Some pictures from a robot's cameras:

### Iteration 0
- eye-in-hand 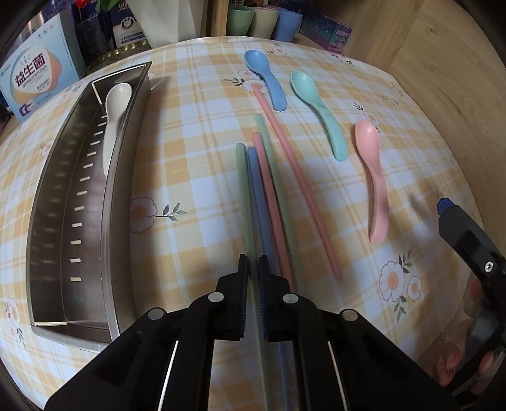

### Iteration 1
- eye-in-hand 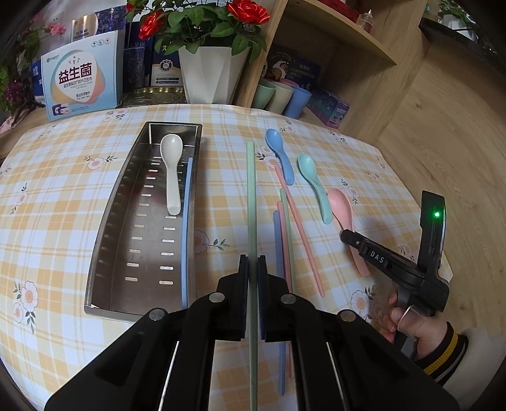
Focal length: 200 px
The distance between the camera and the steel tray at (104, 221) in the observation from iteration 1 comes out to 0.147 m.
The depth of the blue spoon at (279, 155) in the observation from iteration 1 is 0.334 m.
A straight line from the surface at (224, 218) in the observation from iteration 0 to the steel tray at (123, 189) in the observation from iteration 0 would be 0.080 m long.
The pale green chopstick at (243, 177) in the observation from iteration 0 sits 0.157 m from the camera.
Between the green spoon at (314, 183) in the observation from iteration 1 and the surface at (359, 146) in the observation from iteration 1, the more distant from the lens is the surface at (359, 146) in the observation from iteration 1.
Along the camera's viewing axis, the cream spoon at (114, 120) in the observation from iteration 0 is 0.148 m out.
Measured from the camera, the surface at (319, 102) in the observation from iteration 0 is 0.201 m away.
